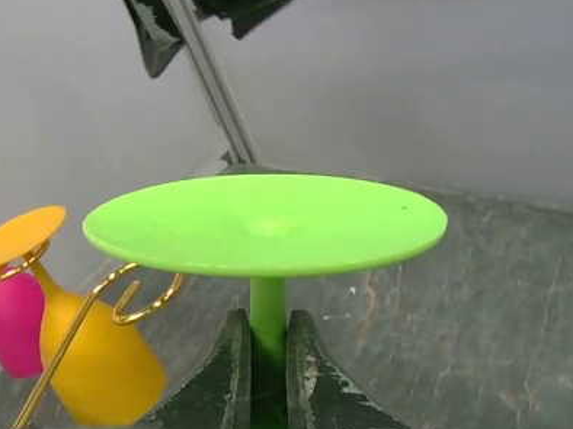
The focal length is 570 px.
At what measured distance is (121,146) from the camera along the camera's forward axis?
2.814 feet

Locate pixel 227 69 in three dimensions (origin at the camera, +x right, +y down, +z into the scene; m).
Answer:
(-0.095, -0.234, 0.931)

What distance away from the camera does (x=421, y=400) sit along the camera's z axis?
502 millimetres

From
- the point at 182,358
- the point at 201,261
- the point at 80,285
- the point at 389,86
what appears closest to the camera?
the point at 201,261

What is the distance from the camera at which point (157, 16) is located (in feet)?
1.288

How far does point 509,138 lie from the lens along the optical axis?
2.241 ft

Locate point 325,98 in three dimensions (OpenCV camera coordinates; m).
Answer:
(0.056, -0.168, 0.836)

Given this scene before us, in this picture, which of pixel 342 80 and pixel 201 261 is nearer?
pixel 201 261

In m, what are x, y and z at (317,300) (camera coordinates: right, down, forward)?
(0.036, 0.100, 0.654)

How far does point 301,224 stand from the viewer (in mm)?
128

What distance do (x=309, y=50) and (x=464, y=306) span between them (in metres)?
0.417

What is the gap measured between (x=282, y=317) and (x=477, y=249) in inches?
21.67

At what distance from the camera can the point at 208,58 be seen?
929 millimetres

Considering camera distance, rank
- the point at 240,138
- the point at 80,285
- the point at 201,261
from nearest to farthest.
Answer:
the point at 201,261 → the point at 80,285 → the point at 240,138

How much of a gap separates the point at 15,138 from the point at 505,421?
66.0cm

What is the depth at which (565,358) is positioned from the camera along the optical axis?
48.8cm

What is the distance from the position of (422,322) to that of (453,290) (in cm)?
5.2

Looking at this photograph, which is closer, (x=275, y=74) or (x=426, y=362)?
(x=426, y=362)

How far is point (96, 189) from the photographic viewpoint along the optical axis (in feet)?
2.745

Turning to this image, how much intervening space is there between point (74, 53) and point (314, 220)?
0.753m

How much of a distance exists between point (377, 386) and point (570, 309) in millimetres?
195

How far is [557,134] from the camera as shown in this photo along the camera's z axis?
2.103ft

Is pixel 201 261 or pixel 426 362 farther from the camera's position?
pixel 426 362
